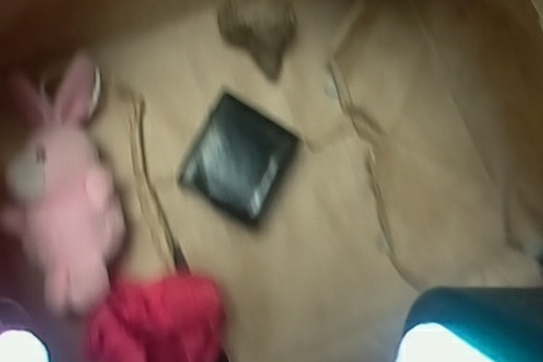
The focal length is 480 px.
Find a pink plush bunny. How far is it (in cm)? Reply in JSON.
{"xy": [64, 203], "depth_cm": 19.4}
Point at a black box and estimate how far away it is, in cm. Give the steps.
Pixel: (238, 158)
Opposite edges: (214, 207), (264, 115)
Size in the image = sqrt((264 - 214)^2 + (207 - 115)^2) = 105 px
Real size ≈ 4.6 cm
Distance = focal length * real size / size in the image = 480 * 4.6 / 105 = 21.0 cm
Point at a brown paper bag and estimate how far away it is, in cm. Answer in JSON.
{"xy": [493, 87], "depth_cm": 22.2}
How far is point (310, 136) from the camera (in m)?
0.233
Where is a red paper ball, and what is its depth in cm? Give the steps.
Pixel: (161, 335)
Opposite edges: (84, 353), (224, 334)
Size in the image = sqrt((224 - 84)^2 + (353 - 334)^2) = 141 px
Real size ≈ 5.7 cm
Distance = focal length * real size / size in the image = 480 * 5.7 / 141 = 19.4 cm
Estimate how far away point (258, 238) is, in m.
0.227
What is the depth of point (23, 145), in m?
0.224
